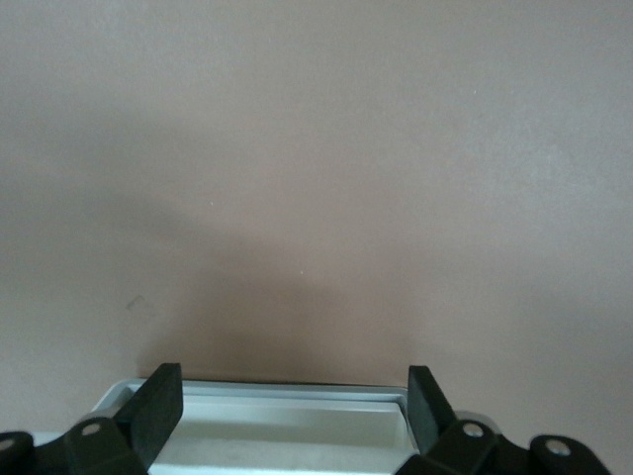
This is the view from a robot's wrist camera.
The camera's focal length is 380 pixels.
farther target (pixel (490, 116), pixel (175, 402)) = Pixel (490, 116).
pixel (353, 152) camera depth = 31.1 cm.
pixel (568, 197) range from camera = 32.0 cm.
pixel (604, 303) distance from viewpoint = 34.6 cm.
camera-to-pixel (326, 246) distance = 33.3 cm.
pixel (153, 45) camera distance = 29.1 cm.
